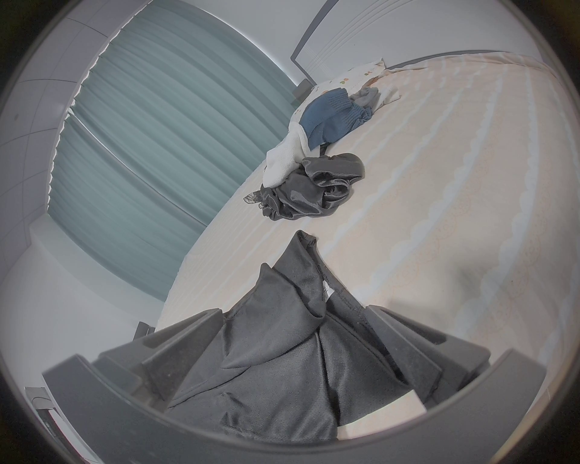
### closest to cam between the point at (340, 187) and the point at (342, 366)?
The point at (342, 366).

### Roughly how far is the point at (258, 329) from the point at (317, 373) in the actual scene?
4.0 in.

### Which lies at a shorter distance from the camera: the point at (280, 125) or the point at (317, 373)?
The point at (317, 373).

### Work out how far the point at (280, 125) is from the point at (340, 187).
58.8 in.

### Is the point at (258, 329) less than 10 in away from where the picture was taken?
Yep.

